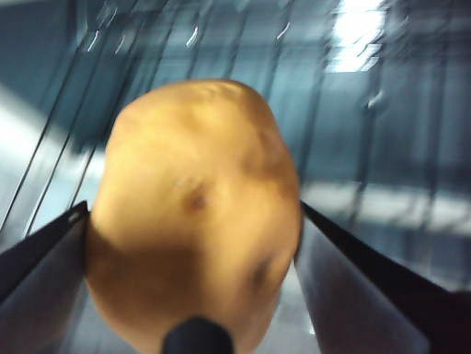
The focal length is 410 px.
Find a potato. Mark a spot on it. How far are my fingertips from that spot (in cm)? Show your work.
Where the fingertips would meet: pixel (191, 211), depth ≈ 13.4 cm
Potato: pixel (193, 217), depth ≈ 9.9 cm
Ahead = object depth − fingertip depth = 9.9 − 13.4 = -3.5 cm
Right of the fingertips ≈ 0.1 cm
Down from the fingertips ≈ -0.5 cm
Straight-line distance = √(ahead² + right² + down²) = √((-3.5)² + 0.1² + (-0.5)²) = 3.5 cm
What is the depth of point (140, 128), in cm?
10.8
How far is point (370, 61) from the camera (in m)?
0.236
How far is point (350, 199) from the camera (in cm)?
21.0
